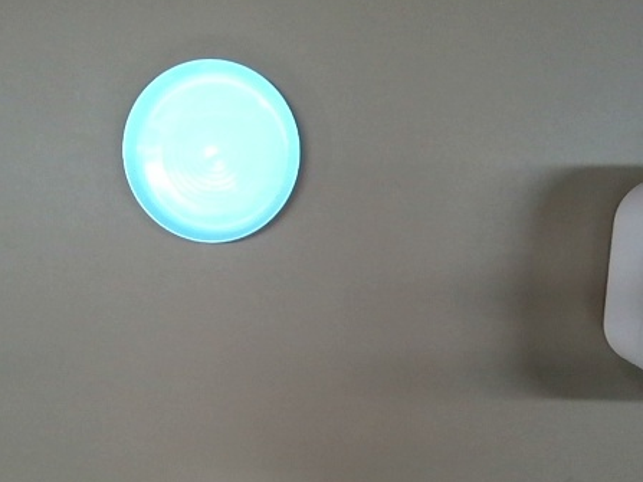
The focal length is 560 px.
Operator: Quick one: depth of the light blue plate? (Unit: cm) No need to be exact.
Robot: 59
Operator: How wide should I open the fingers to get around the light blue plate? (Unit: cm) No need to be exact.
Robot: 18
